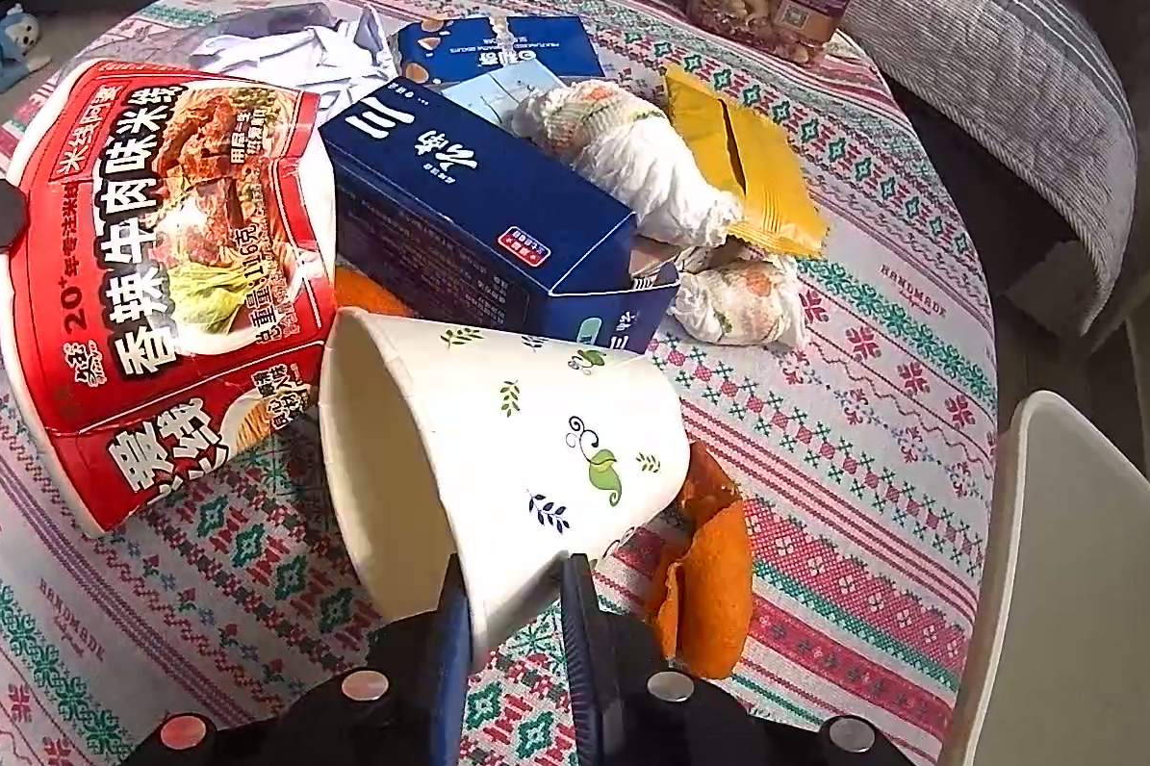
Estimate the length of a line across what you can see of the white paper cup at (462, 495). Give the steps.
Real size ≈ 8.3 cm
Opposite edges: (327, 475), (643, 524)
Size in pixels = √((643 - 327)² + (524 - 475)²) = 320 px
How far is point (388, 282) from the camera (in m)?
0.198
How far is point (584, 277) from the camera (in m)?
0.156
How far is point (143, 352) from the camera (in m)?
0.123
